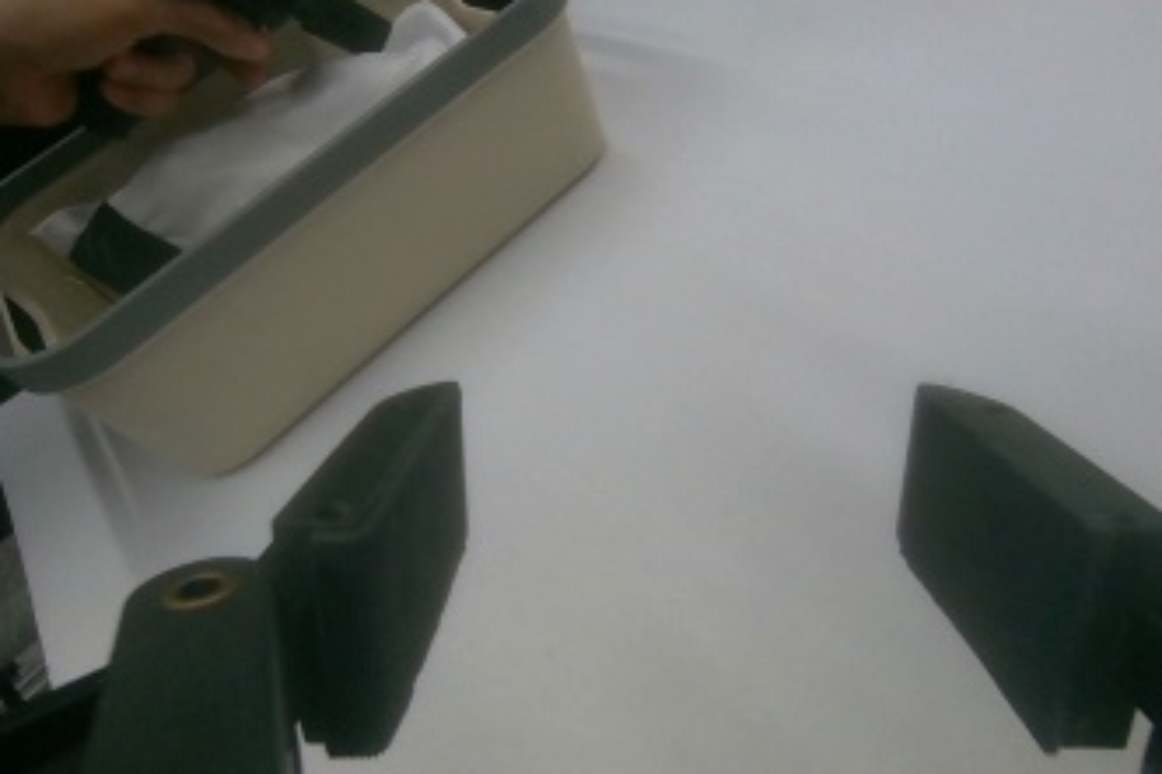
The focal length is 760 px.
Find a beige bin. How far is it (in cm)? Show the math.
Pixel: (201, 358)
Edges: (26, 386), (566, 28)
Size in the image = √((566 - 26)² + (386 - 28)²) = 648 px
Actual size ≈ 24.2 cm
Distance from the camera = focal length × actual size / size in the image = 760 × 24.2 / 648 = 28.4 cm
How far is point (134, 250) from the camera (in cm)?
35.2
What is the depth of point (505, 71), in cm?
30.8
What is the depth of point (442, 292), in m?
0.340
